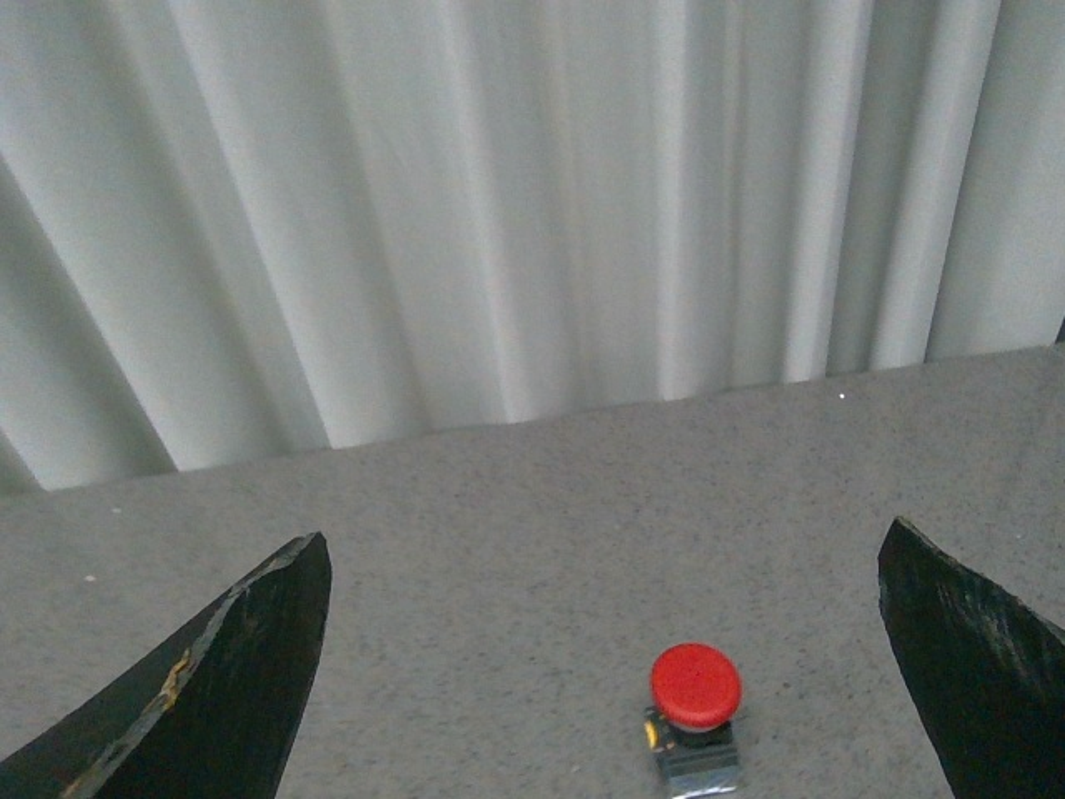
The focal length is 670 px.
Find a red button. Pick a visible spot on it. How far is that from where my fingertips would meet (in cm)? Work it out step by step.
Where the fingertips would meet: pixel (599, 530), depth ~ 10.2 cm
Red button: pixel (693, 678), depth ~ 28.5 cm
Forward = object depth - fingertip depth = 28.5 - 10.2 = 18.3 cm
Right of the fingertips ~ 5.9 cm
Down from the fingertips ~ 9.7 cm
Distance = sqrt(forward**2 + right**2 + down**2) = sqrt(18.3**2 + 5.9**2 + 9.7**2) = 21.5 cm
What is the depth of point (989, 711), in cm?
7.7
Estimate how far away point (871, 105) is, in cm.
49.1
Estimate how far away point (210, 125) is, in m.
0.464
